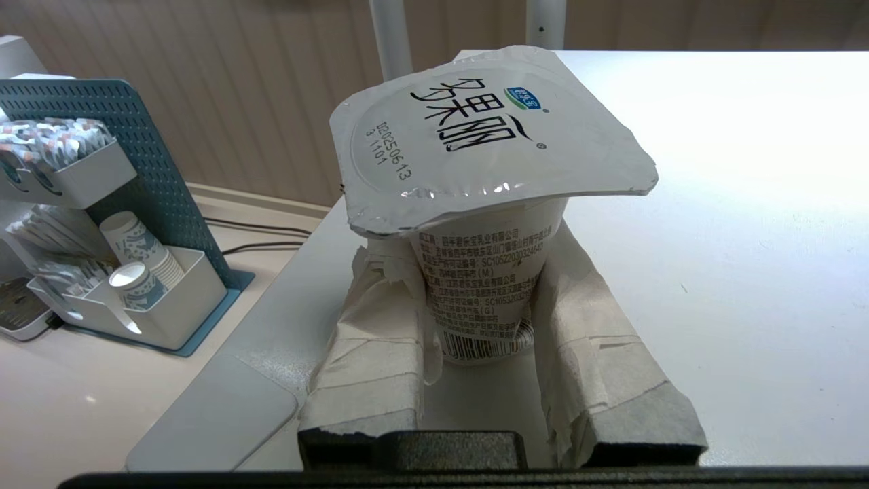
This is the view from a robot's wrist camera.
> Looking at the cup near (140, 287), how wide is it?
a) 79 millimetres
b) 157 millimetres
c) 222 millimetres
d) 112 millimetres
a
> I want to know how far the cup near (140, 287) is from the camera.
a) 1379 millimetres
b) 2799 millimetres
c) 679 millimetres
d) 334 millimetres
c
